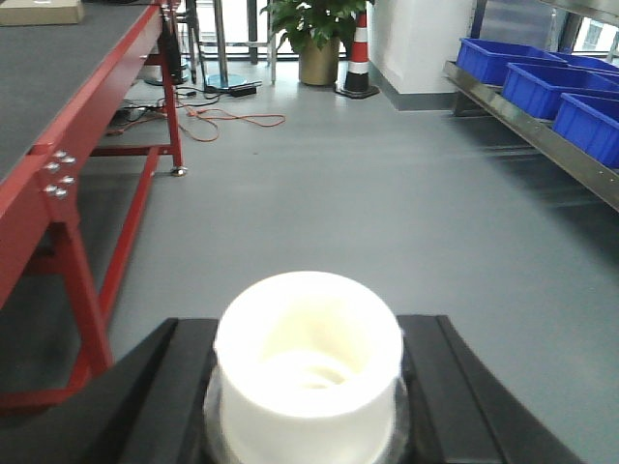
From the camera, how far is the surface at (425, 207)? 2.17 metres.
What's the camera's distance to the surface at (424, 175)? 2.47 metres.
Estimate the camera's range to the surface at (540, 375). 1.32 metres.
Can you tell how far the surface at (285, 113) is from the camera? 3.23 metres.
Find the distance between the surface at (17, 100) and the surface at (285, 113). 2.35 metres.
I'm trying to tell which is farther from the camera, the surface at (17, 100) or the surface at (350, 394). The surface at (17, 100).
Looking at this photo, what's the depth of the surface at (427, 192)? 2.30 metres.
